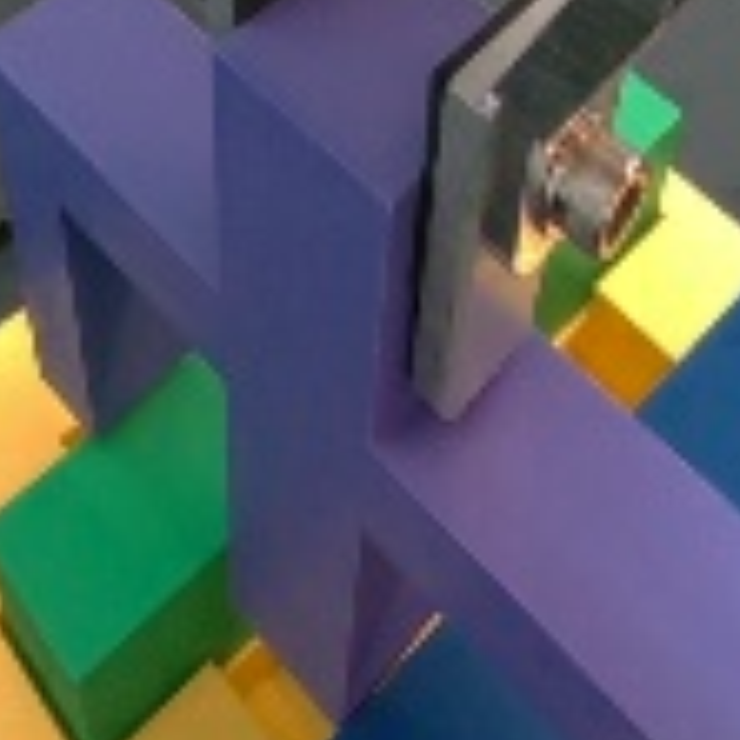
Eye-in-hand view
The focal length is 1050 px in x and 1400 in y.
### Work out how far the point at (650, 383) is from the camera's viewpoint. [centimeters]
roughly 29.6 cm

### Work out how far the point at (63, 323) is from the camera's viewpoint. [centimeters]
roughly 21.2 cm

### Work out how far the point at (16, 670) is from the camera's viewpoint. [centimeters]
roughly 22.9 cm

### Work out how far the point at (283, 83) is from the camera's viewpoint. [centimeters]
roughly 13.0 cm

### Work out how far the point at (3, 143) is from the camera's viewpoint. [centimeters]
roughly 19.2 cm

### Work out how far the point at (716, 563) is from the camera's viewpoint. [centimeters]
roughly 14.2 cm

